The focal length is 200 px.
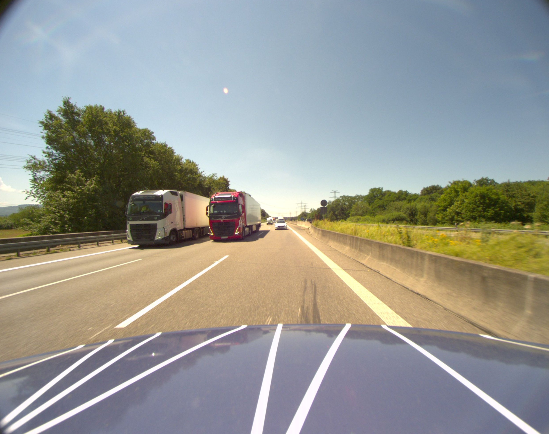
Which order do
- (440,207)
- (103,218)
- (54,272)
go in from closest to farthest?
(54,272), (103,218), (440,207)

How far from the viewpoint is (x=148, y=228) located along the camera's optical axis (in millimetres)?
13092

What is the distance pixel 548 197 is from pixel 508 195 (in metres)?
12.3

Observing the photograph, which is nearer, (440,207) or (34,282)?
(34,282)

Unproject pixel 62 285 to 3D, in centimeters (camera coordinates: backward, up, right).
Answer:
(-579, -193, -594)

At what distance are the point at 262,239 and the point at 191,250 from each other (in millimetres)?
6358

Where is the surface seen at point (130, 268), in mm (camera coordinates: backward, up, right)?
(-7797, -1952, -5484)

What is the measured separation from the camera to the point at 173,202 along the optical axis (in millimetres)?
14299

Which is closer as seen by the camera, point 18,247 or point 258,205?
point 18,247

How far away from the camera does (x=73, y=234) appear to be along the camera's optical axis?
15246mm

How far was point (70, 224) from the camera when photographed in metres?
18.3

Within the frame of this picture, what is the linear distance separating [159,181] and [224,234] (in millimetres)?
23721

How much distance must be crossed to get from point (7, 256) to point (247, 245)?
1250 cm

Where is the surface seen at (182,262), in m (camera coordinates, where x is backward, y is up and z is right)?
(-8.58, -1.91, -3.90)

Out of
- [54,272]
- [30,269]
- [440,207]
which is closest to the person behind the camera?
[54,272]

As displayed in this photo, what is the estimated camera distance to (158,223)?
13.0 metres

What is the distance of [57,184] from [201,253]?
23.9 m

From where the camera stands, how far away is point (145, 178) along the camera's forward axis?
988 inches

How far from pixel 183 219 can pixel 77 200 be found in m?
11.6

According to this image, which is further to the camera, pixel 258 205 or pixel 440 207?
pixel 440 207

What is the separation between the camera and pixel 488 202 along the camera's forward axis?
37.2 m

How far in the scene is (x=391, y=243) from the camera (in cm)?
610

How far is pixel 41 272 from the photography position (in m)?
7.54
